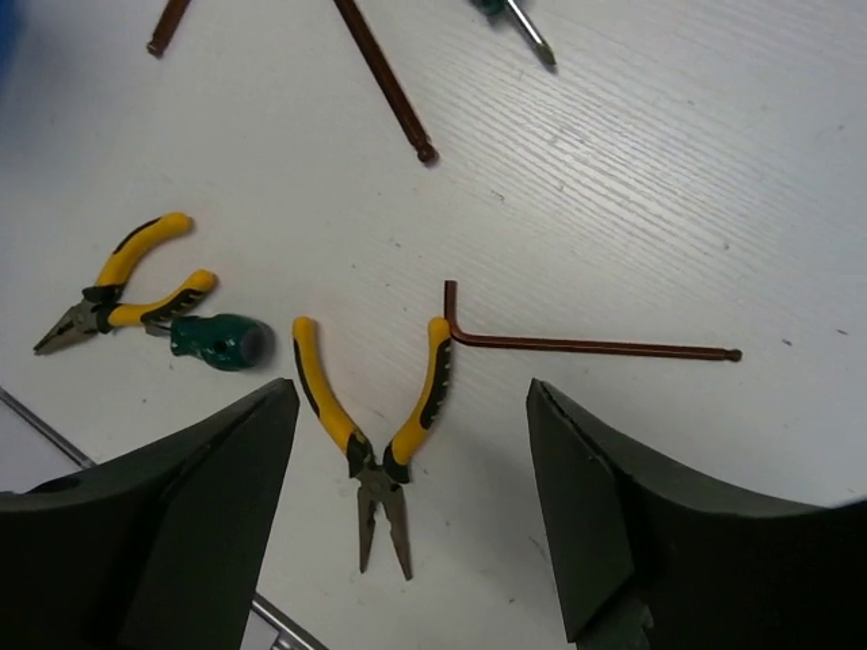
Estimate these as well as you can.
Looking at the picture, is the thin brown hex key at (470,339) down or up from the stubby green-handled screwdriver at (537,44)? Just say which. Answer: Down.
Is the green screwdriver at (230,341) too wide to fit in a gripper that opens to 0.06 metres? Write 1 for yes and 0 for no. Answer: 0
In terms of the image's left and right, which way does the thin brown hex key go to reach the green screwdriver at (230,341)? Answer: Left.
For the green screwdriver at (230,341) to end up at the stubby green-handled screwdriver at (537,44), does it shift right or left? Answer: Right.
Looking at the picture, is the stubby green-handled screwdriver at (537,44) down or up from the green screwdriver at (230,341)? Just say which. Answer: Up.
